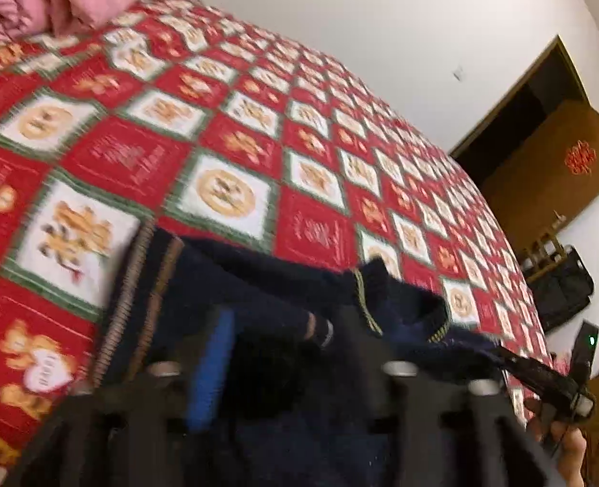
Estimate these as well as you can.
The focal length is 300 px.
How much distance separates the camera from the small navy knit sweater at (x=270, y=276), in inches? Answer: Approximately 7.9 in.
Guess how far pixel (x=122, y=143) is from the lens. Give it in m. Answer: Approximately 0.211 m.
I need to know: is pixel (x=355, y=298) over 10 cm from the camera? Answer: Yes.
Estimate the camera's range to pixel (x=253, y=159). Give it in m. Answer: Approximately 0.299 m.
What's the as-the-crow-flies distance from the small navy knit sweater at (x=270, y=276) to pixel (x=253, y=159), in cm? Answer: Approximately 15.1 cm.
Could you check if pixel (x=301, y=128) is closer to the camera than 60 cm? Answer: Yes.
